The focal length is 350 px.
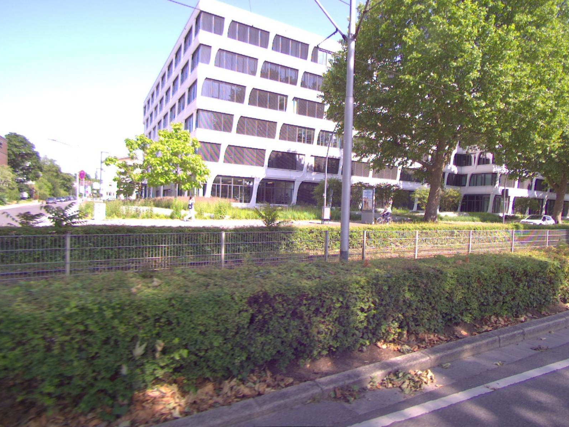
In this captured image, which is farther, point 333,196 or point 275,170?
point 275,170

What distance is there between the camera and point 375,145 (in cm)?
3500

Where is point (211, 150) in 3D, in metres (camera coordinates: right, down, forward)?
(-8.50, -7.00, 40.87)

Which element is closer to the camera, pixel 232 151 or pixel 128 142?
pixel 128 142

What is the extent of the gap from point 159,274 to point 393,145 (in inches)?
1251

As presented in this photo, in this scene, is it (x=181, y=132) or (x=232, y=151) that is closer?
(x=181, y=132)

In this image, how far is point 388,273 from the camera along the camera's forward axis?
150 inches

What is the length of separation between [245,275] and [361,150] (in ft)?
98.7

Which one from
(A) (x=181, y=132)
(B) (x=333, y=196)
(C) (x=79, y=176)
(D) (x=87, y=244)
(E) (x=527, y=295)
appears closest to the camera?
(E) (x=527, y=295)

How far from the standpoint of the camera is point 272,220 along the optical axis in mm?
11012

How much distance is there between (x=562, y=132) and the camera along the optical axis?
1430 inches

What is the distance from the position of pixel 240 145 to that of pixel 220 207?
18048 mm

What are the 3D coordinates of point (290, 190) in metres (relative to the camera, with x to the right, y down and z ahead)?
(0.76, -2.89, 46.53)

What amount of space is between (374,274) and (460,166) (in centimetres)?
6735

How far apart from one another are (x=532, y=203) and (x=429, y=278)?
61.9 metres

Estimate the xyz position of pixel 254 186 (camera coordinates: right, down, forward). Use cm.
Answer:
(-366, -319, 4353)

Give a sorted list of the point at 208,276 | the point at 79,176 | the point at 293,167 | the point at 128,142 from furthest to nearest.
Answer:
the point at 293,167 > the point at 128,142 > the point at 79,176 > the point at 208,276

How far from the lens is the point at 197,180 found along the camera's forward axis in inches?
1188

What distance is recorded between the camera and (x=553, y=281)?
220 inches

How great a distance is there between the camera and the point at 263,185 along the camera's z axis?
1753 inches

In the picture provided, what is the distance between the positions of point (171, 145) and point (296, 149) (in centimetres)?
2093

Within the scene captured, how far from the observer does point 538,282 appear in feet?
17.9

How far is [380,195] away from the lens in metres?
38.4
